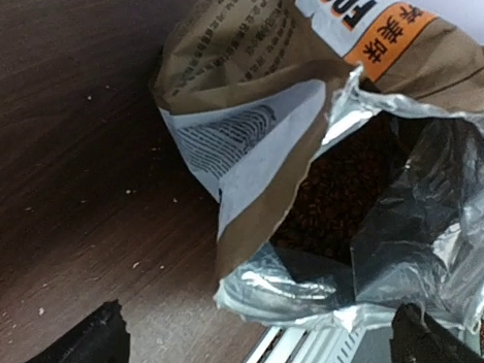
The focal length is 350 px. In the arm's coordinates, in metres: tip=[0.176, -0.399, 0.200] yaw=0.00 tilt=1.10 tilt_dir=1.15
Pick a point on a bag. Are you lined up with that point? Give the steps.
Bag: at (330, 111)
Spot straight below the gripper: (100, 315)
Gap right in the image ≈ 0.007 m
Gap up in the image ≈ 0.065 m
Image right, in the arm's axes = (cos(yaw), sin(yaw)) = (cos(0.00), sin(0.00)) = (1.000, 0.000)
Image up, in the arm's axes = (-sin(yaw), cos(yaw)) = (0.000, 1.000)
Move = gap right × image right + gap up × image up = 0.007 × (1.000, 0.000) + 0.065 × (0.000, 1.000) = (0.007, 0.065) m
New position = tip + move = (0.176, -0.399) + (0.007, 0.065) = (0.183, -0.334) m
Length of the move = √(0.007² + 0.065²) = 0.065 m
Lined up (within 0.02 m)? 0.065 ≥ 0.02, so no
